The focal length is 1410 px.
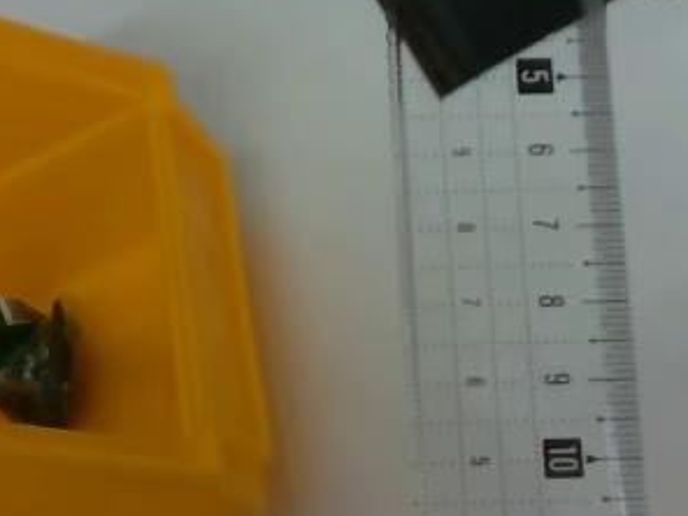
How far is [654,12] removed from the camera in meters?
0.430

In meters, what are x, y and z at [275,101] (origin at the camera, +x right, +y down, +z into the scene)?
(-0.023, -0.054, 0.485)

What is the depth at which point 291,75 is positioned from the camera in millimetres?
488

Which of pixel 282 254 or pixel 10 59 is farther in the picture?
pixel 282 254

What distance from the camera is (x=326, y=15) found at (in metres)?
0.493

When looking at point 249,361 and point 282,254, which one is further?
point 282,254

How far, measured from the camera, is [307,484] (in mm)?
409

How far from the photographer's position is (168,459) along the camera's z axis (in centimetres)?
34.4

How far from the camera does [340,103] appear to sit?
0.471 m

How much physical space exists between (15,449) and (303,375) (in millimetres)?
125

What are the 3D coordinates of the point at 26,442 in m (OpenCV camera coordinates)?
(-0.072, 0.042, 0.321)

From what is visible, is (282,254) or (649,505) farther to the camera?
(282,254)

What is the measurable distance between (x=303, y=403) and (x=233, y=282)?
42mm

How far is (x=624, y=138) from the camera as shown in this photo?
1.359 ft

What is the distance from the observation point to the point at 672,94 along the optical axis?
41.4 cm

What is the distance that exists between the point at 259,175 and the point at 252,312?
5.1 centimetres

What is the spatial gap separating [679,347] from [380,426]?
0.277ft

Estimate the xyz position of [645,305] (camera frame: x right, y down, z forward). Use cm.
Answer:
(7.9, 1.2, 38.7)

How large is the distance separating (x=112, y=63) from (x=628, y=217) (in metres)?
0.154

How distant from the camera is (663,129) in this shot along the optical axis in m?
0.410

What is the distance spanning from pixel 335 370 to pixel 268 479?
0.037m
